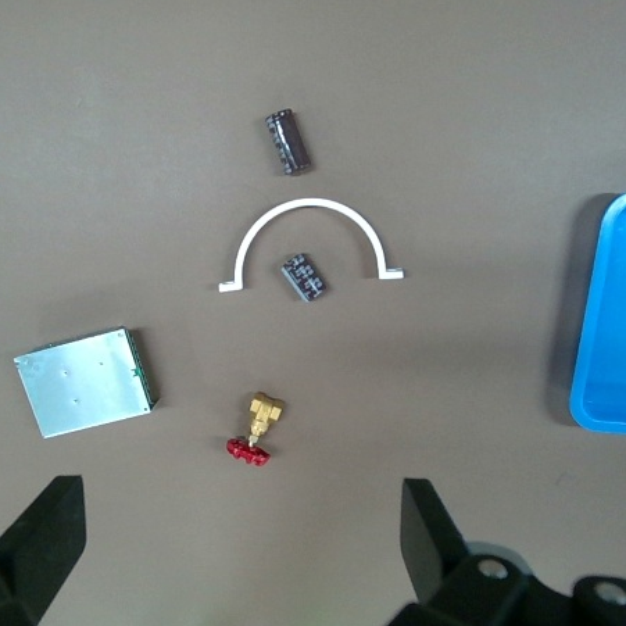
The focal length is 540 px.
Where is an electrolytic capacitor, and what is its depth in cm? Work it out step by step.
Location: (282, 124)
Opposite edges: (277, 113), (300, 171)
Apparent size = √((300 - 277)² + (171 - 113)²) = 62 px
Actual size ≈ 6.3 cm
Depth = focal length · actual size / apparent size = 540 · 6.3 / 62 = 54.9 cm
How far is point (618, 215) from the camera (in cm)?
54.6
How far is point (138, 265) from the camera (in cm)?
60.2
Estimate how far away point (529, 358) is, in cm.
60.8
